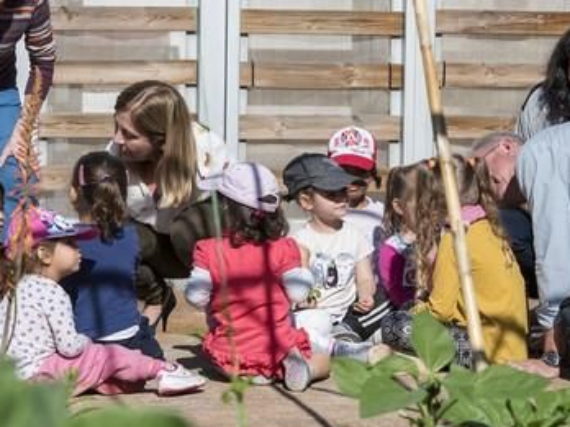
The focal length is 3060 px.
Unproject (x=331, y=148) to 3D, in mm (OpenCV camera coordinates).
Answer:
(196, -275, 12843)

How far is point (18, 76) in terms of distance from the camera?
1371cm

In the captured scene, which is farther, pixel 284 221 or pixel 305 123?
pixel 305 123

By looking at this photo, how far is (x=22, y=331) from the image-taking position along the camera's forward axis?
9741mm

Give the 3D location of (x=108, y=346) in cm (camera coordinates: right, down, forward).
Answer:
(-58, 44, 1014)

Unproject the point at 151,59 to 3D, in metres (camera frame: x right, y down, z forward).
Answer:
(-0.61, -0.71, 13.99)

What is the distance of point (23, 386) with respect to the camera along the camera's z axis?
1945mm

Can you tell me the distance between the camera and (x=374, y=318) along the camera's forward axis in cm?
1192

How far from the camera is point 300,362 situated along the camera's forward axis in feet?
33.0

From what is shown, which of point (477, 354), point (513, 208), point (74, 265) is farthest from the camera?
point (513, 208)

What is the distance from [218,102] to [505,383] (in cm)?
914

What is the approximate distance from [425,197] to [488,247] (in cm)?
77

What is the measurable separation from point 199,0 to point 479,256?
350cm

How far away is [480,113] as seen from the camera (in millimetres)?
14472

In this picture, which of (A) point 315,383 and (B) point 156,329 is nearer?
(A) point 315,383

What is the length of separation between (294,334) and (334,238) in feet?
5.33

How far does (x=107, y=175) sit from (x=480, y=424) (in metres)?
6.35

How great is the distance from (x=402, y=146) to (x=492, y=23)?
0.73 m

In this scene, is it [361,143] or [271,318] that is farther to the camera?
[361,143]

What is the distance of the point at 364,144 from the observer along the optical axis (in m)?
12.8

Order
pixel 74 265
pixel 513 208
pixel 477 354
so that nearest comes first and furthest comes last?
pixel 477 354 → pixel 74 265 → pixel 513 208

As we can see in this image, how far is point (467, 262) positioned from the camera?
224 inches

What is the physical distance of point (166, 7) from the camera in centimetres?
1402
